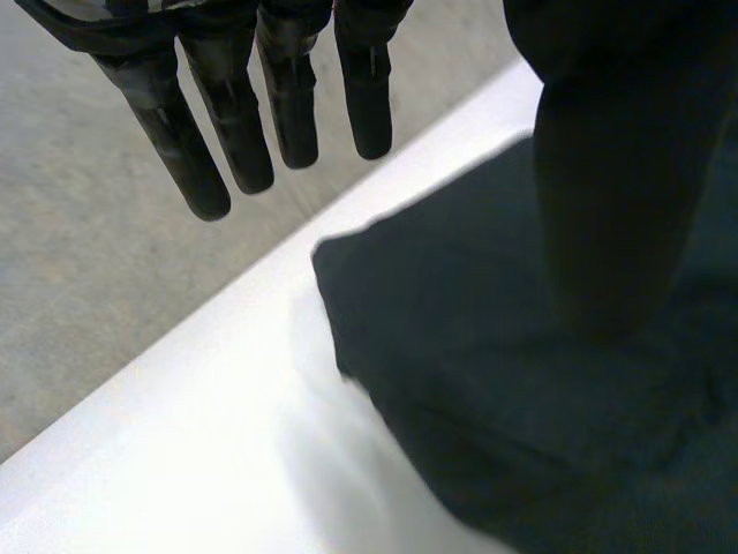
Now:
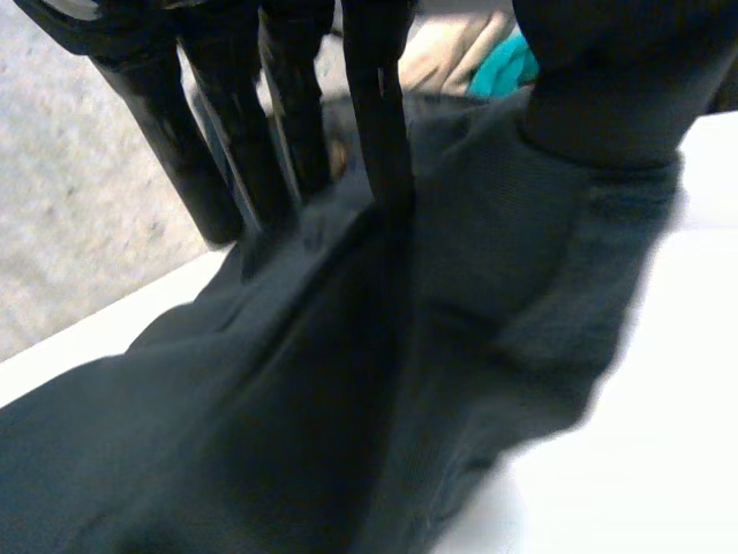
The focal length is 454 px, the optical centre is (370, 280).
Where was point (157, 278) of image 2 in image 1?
[396, 151]
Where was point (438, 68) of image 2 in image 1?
out of view
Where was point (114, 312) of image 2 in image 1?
[377, 182]
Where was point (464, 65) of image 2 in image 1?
out of view
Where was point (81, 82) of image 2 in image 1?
out of view
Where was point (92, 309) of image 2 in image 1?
[349, 184]
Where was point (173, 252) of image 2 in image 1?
[407, 124]
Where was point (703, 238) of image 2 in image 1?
out of view
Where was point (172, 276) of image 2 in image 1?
[413, 146]
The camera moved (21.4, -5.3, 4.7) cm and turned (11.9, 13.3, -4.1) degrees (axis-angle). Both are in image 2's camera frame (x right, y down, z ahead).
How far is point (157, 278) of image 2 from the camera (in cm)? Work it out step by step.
Match in image 1: (396, 151)
Lens distortion: small
Without the rotation = (396, 151) rotated by (-11.9, -13.3, 4.1) degrees = (296, 246)
Shift in x = 296 - 157 = 139 px
Pixels from centre = 296 - 370 = -74 px
Depth = (focal length * move right - pixels from centre * move ahead) / shift = (454 * 21.4 - (-74) * 4.7) / 139 = (9715.6 - (-347.8)) / 139 = 10063.4 / 139 = 72.4 cm
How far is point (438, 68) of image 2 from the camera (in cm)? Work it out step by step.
Match in image 1: out of view, so can't triangulate
Depth ~ 43.6 cm
